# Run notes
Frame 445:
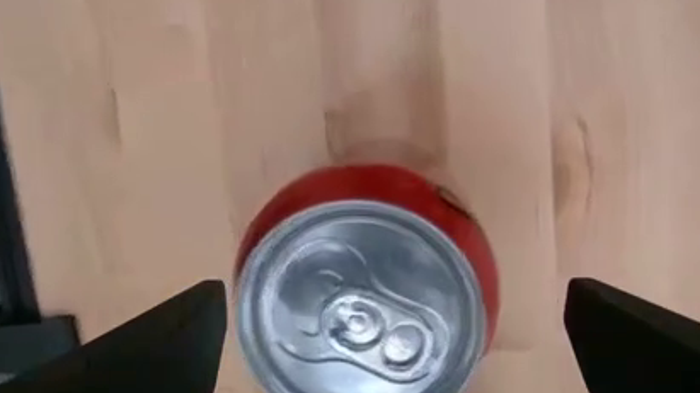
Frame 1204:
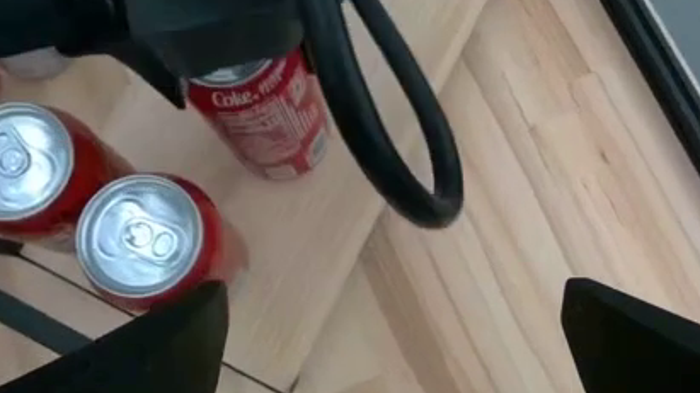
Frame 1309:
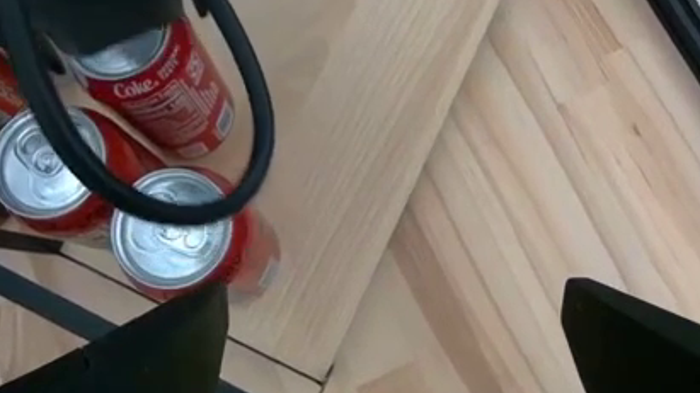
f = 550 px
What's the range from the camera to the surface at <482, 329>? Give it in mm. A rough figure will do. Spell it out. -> Three hundred ninety-six millimetres.
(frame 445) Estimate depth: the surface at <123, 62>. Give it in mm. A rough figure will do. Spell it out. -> Two hundred forty-one millimetres.
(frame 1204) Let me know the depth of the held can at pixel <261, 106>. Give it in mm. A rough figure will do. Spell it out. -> Two hundred seventy-two millimetres.
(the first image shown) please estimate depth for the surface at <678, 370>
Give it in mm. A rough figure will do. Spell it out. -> Seventy-six millimetres.
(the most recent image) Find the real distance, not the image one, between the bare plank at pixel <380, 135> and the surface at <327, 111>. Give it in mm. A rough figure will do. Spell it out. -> Forty-one millimetres.
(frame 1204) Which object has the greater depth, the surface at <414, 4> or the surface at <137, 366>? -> The surface at <414, 4>.
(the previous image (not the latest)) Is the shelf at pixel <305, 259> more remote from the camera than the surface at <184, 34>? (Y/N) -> Y.
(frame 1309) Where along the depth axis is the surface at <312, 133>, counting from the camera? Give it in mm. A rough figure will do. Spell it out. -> Three hundred eighty-five millimetres.
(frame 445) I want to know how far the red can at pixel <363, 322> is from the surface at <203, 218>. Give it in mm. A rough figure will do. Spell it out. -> One hundred forty-nine millimetres.
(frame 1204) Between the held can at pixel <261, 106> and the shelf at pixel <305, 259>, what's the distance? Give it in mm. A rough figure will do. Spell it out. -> One hundred twenty-eight millimetres.
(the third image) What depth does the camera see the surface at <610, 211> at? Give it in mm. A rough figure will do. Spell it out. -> Four hundred thirteen millimetres.
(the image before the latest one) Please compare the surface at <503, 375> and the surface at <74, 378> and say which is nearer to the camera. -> The surface at <74, 378>.
